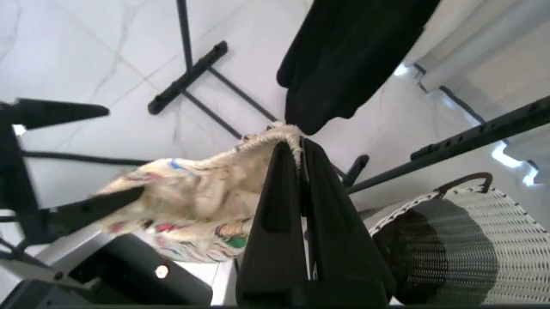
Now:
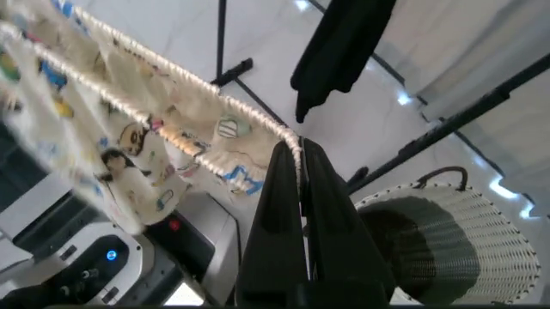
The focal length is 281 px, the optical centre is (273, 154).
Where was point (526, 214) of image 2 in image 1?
[530, 181]
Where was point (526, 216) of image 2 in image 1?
[530, 184]
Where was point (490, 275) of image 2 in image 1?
[511, 273]
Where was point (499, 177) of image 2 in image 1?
[503, 145]
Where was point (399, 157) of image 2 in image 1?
[412, 164]
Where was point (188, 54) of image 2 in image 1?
[149, 44]
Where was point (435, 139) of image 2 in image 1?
[458, 151]
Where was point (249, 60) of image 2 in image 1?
[223, 43]
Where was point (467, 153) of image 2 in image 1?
[468, 121]
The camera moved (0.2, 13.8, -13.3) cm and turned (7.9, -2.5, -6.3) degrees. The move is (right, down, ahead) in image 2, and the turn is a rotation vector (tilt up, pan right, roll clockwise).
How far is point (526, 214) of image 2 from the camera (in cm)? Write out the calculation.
In image 1: (530, 181)
Lens distortion: small
Without the rotation = (530, 181) rotated by (-7.9, 2.5, 6.3) degrees = (555, 254)
Disparity in y = 254 − 214 = 40 px
Pixels from centre = 254 − 154 = 100 px
Depth = (focal length × move down − pixels from centre × move ahead) / disparity = (281 × 13.8 − 100 × (-13.3)) / 40 = (3877.8 − (-1330)) / 40 = 5207.8 / 40 = 130.2 cm
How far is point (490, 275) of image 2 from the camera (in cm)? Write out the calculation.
In image 1: (511, 273)
Lens distortion: small
Without the rotation = (511, 273) rotated by (-7.9, 2.5, 6.3) degrees = (535, 358)
Disparity in y = 358 − 275 = 83 px
Pixels from centre = 358 − 154 = 204 px
Depth = (focal length × move down − pixels from centre × move ahead) / disparity = (281 × 13.8 − 204 × (-13.3)) / 83 = (3877.8 − (-2713.2)) / 83 = 6591 / 83 = 79.4 cm
